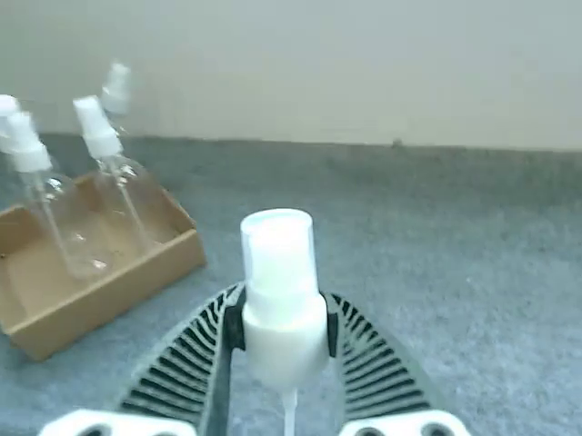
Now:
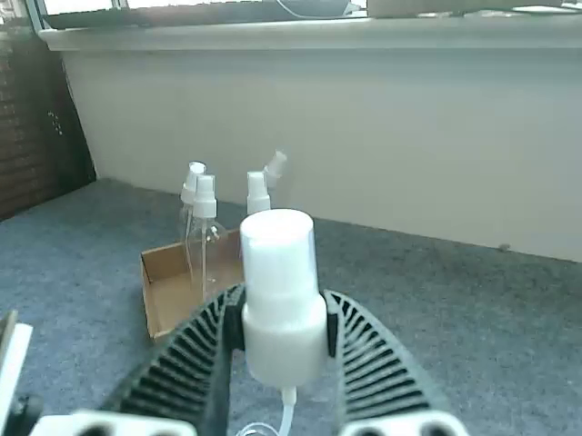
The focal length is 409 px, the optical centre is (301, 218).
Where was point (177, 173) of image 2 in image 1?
hidden
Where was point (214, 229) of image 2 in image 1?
[54, 182]
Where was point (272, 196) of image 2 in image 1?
[140, 122]
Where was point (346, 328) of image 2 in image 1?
on the gripper
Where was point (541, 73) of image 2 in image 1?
out of view
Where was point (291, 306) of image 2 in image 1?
moved
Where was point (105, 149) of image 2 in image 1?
out of view
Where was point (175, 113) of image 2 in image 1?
out of view
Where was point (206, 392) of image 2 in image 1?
on the gripper
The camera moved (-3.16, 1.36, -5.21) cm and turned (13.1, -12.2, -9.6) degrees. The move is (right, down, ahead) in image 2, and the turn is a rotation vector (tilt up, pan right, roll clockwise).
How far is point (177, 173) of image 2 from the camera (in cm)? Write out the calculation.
Same point in image 1: hidden, so can't triangulate
Depth by eye ≈ 69.2 cm
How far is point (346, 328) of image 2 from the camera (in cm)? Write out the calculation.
Same point in image 1: it moves with the camera, so can't triangulate
Depth by eye ≈ 10.6 cm
